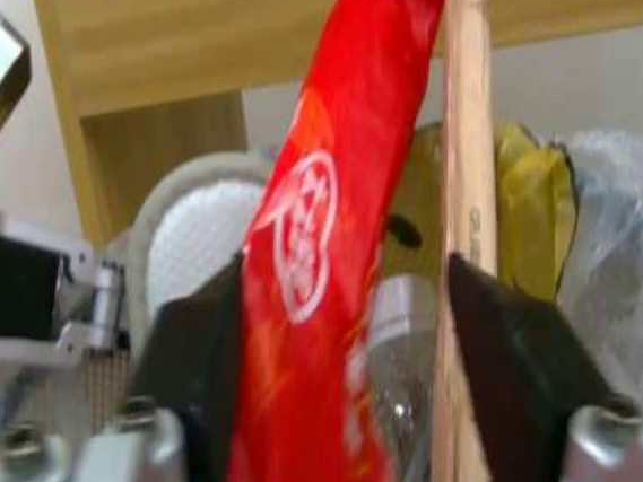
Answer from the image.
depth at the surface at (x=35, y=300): 18.3cm
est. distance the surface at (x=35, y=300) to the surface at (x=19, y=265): 1.1cm
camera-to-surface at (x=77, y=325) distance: 19.1cm
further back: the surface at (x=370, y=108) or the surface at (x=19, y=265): the surface at (x=19, y=265)
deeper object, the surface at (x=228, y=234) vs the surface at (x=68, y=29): the surface at (x=68, y=29)
